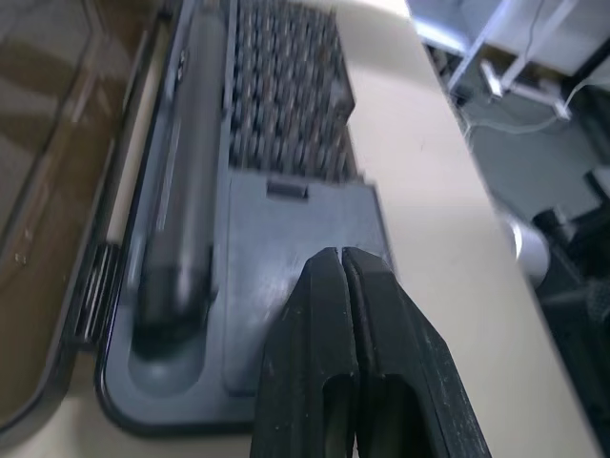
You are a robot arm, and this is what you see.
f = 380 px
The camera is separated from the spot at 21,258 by 0.10 meters.
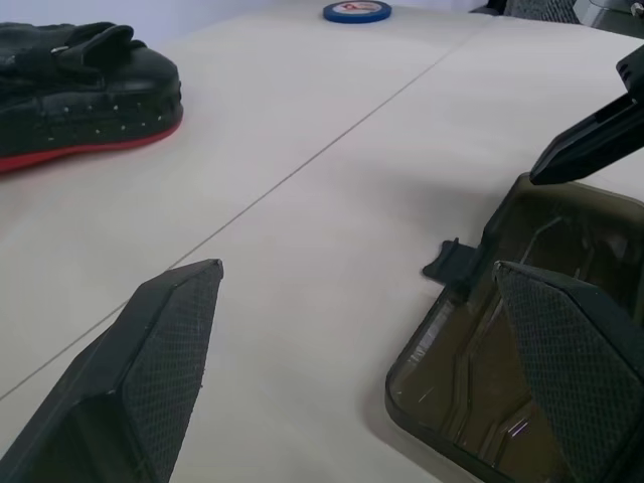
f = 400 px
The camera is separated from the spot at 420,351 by 0.18 meters.
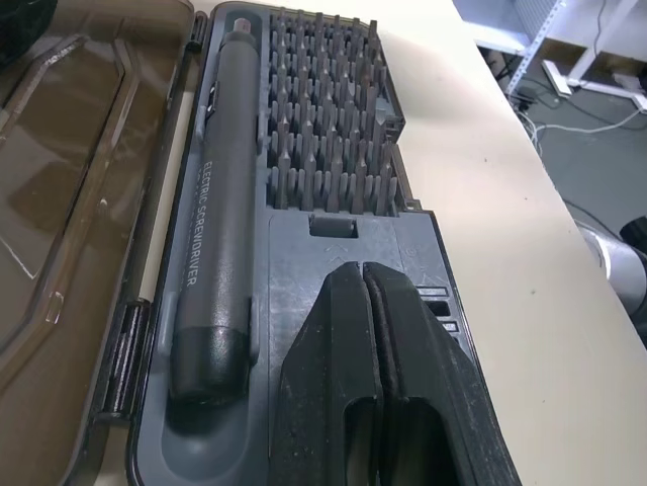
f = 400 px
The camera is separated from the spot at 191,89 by 0.16 meters.
